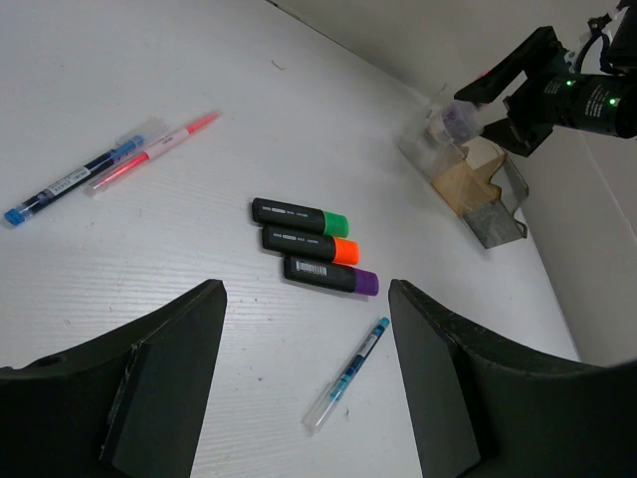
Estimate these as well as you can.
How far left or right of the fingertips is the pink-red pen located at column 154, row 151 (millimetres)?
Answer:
It's 127 mm left.
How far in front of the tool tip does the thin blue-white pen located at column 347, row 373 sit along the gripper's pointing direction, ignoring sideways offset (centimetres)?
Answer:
Still 4.5 cm.
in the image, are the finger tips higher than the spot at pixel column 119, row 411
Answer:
Yes.
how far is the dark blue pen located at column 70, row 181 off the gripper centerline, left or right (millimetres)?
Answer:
Probably 161 mm left.
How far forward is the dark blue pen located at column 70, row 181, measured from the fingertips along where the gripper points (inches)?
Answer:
About 4.5 in, forward only.
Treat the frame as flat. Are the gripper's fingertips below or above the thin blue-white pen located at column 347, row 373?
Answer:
In the frame, the gripper's fingertips are above the thin blue-white pen located at column 347, row 373.
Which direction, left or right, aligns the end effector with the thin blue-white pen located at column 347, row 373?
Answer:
From what I can see, right.
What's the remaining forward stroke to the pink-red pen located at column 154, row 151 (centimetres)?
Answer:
About 17.1 cm along the axis.
